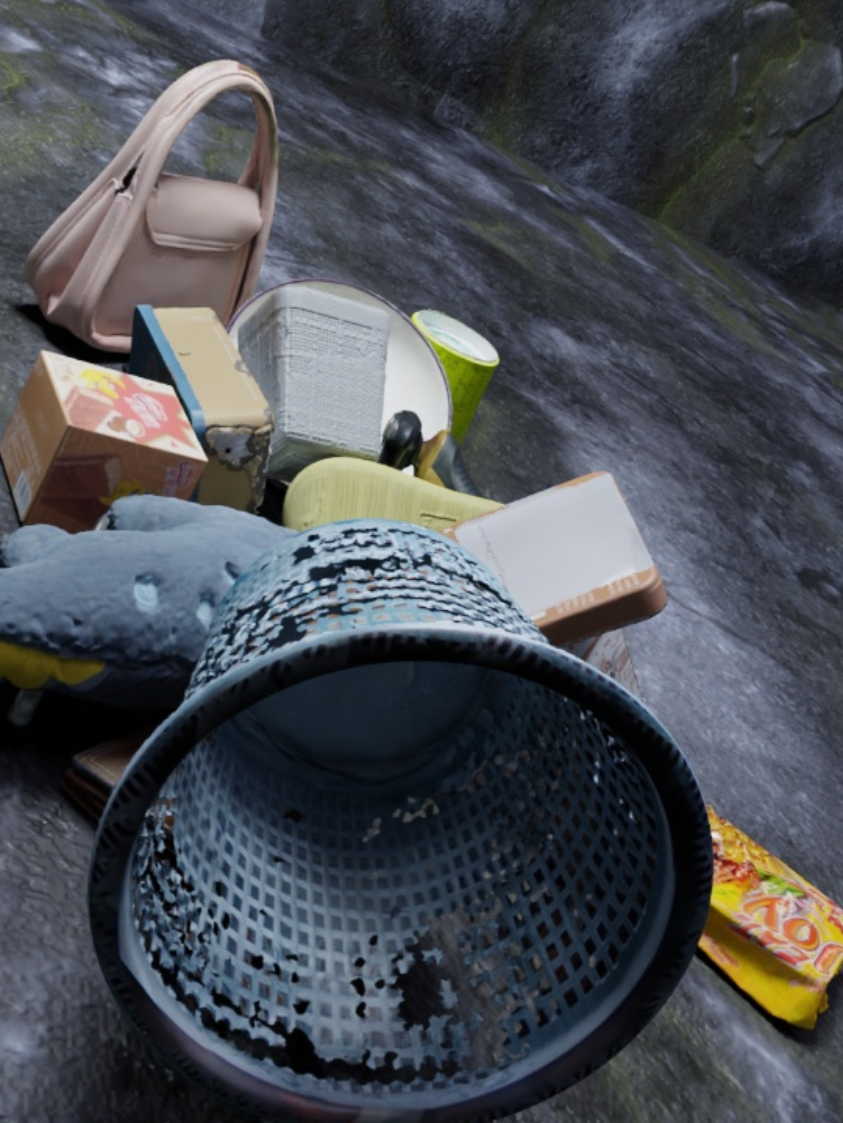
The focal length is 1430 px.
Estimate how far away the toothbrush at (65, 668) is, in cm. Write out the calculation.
Opposite edges: (22, 527), (25, 726)
Real size parallel to the image plane ≈ 10.7 cm
Size in pixels = √((25 - 22)² + (726 - 527)²) = 199 px
Depth = focal length · real size / size in pixels = 1430 · 10.7 / 199 = 76.9 cm
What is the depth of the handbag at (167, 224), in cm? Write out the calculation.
Opposite edges: (261, 77), (50, 324)
Real size parallel to the image plane ≈ 25.4 cm
Size in pixels = √((261 - 50)² + (324 - 77)²) = 325 px
Depth = focal length · real size / size in pixels = 1430 · 25.4 / 325 = 111.8 cm
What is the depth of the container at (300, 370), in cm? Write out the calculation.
Opposite edges: (287, 283), (287, 481)
Real size parallel to the image plane ≈ 14.1 cm
Size in pixels = 481 - 283 = 198 px
Depth = focal length · real size / size in pixels = 1430 · 14.1 / 198 = 101.8 cm
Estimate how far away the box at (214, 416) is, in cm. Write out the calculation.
Opposite edges: (147, 305), (252, 511)
Real size parallel to the image plane ≈ 16.2 cm
Size in pixels = √((252 - 147)² + (511 - 305)²) = 231 px
Depth = focal length · real size / size in pixels = 1430 · 16.2 / 231 = 100.3 cm
